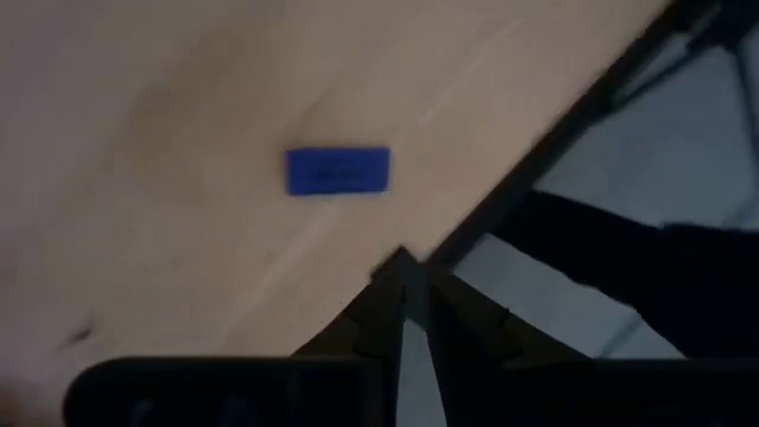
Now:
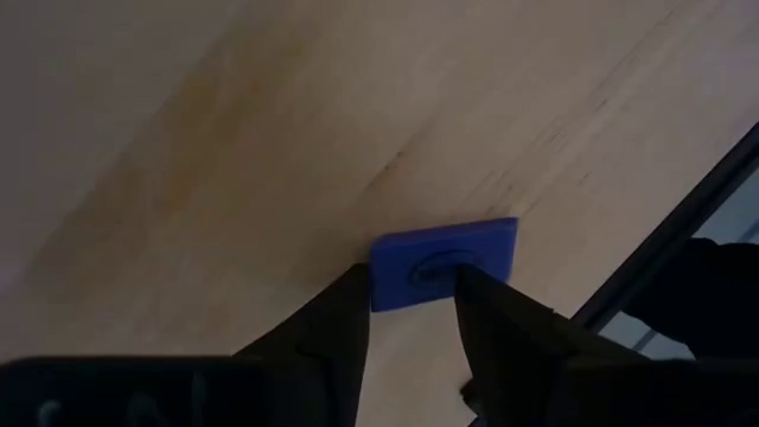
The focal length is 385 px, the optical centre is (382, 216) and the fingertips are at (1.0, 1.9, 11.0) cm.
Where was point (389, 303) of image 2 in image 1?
[301, 189]
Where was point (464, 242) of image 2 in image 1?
[354, 158]
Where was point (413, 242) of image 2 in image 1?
[319, 152]
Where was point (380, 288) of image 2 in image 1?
[295, 179]
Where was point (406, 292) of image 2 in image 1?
[313, 184]
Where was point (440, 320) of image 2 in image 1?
[350, 214]
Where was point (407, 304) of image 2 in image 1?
[313, 192]
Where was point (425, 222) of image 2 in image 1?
[327, 143]
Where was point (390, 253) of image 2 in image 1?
[302, 159]
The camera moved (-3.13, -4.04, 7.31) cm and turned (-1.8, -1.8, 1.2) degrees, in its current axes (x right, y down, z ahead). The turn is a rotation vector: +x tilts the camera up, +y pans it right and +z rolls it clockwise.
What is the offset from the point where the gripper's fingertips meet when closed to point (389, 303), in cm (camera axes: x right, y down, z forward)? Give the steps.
Same point in image 1: (301, 189)
Lens distortion: small
Corrected for the turn = (301, 189) rotated by (1.8, 1.8, -1.2) degrees = (313, 179)
Disparity in y = 179 − 303 = -124 px
Pixels from centre = 179 − 216 = -37 px
Depth = (focal length × move down − pixels from centre × move ahead) ÷ disparity = (385 × (-4.04) − (-37) × 7.31) ÷ (-124) = (-1555.4 − (-270.47)) ÷ (-124) = -1284.93 ÷ (-124) = 10.4 cm
Right of the camera = (x − centre x) × depth ÷ focal length = (389 − 382) × 10.4 ÷ 385 = 0.2 cm
Down from the camera = (y − centre y) × depth ÷ focal length = (303 − 216) × 10.4 ÷ 385 = 2.4 cm
From the fingertips = (right, down, depth) − fingertips = (0.2, 2.4, 10.4) − (1.0, 1.9, 11.0) = (-0.8, 0.5, -0.6) cm
Would the fingertips close on that exact spot? yes
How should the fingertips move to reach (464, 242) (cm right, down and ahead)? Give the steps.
Same point in image 1: (354, 158)
Lens distortion: small
Corrected for the turn = (354, 158) rotated by (1.8, 1.8, -1.2) degrees = (365, 146)
Disparity in x = 365 − 464 = -99 px
Pixels from centre = 365 − 382 = -17 px
Depth = (focal length × move right − pixels from centre × move ahead) ÷ disparity = (385 × (-3.13) − (-17) × 7.31) ÷ (-99) = (-1205.05 − (-124.27)) ÷ (-99) = -1080.78 ÷ (-99) = 10.9 cm
Right of the camera = (x − centre x) × depth ÷ focal length = (464 − 382) × 10.9 ÷ 385 = 2.3 cm
Down from the camera = (y − centre y) × depth ÷ focal length = (242 − 216) × 10.9 ÷ 385 = 0.7 cm
From the fingertips = (right, down, depth) − fingertips = (2.3, 0.7, 10.9) − (1.0, 1.9, 11.0) = (1.3, -1.2, -0.1) cm
Would the fingertips close on that exact spot? maybe
